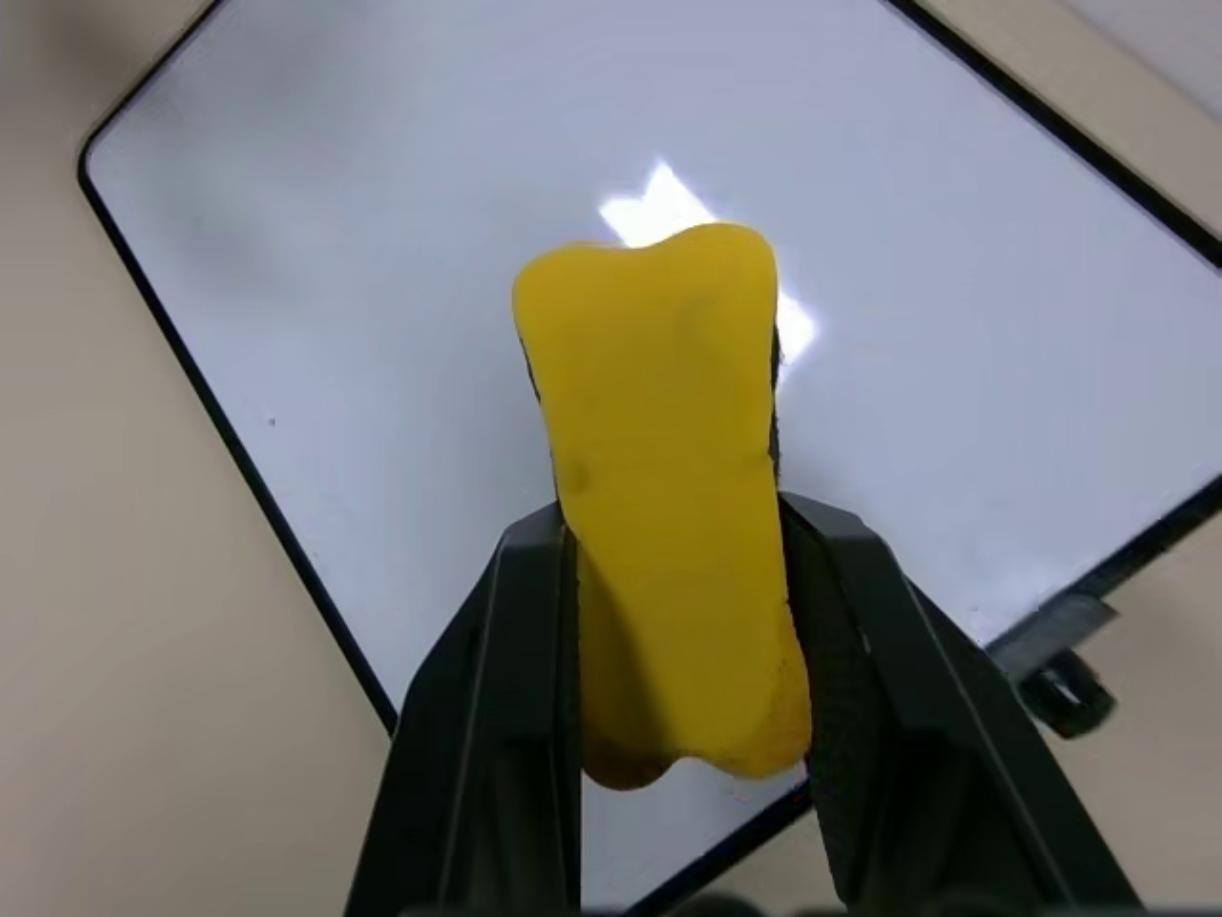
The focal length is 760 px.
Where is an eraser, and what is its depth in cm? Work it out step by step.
Location: (671, 495)
Edge pixels: (641, 246), (684, 756)
Apparent size = √((684 − 641)² + (756 − 246)²) = 512 px
Actual size ≈ 6.0 cm
Depth = focal length × actual size ÷ apparent size = 760 × 6.0 ÷ 512 = 8.9 cm
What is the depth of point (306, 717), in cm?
18.4
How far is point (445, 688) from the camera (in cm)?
6.7
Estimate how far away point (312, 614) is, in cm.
18.8
